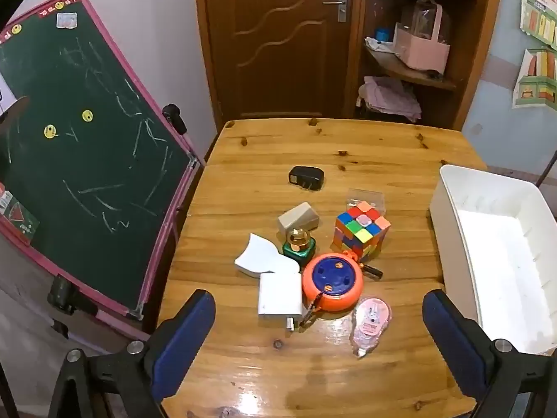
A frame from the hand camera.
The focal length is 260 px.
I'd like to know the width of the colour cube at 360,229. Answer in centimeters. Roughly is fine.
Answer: 7 cm
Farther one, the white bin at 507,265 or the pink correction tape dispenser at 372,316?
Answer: The white bin
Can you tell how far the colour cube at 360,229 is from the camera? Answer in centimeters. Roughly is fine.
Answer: 34 cm
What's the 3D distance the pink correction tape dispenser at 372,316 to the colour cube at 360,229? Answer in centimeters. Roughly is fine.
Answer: 11 cm
